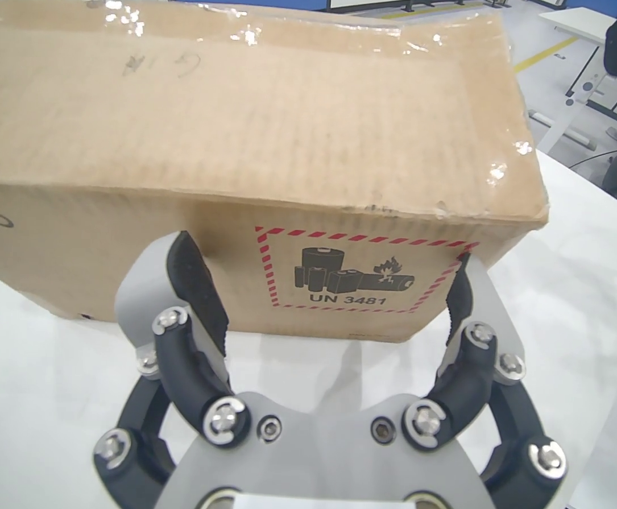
Q: Is the spot at pixel (451,42) nearer the camera than the spot at pixel (451,167), or is it the reverse?
A: spot at pixel (451,167)
Q: Give me the range from the camera to the spot at pixel (415,277). Answer in mm. Just the number.
A: 136
Q: What's the depth of the spot at pixel (82,347) in this frame? Answer in mm. Just the number.
A: 223
Q: Does the spot at pixel (474,127) lie farther from the camera than the spot at pixel (71,401)?
A: no
Q: Need depth of the spot at pixel (91,340) from the camera. Answer in mm. Just the number.
A: 226
Q: distance from the spot at pixel (82,347) to the spot at pixel (474,127)? Answer in mm. Just the number.
A: 305
